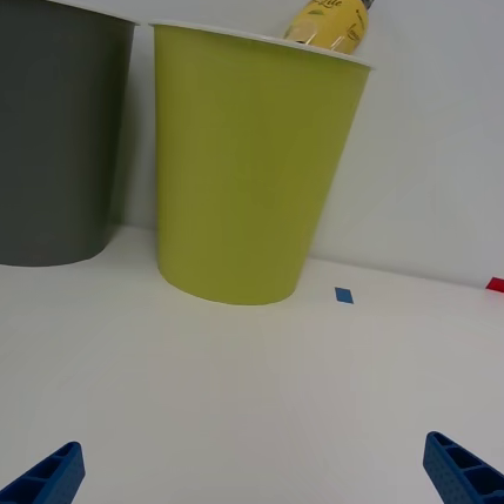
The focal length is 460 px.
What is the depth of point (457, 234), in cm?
59.7
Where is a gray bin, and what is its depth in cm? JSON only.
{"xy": [38, 127], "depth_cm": 38.8}
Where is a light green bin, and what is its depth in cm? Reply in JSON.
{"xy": [250, 163], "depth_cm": 38.5}
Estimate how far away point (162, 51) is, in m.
0.38
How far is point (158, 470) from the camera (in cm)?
26.2
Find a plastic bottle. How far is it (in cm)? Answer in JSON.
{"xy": [333, 15], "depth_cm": 42.3}
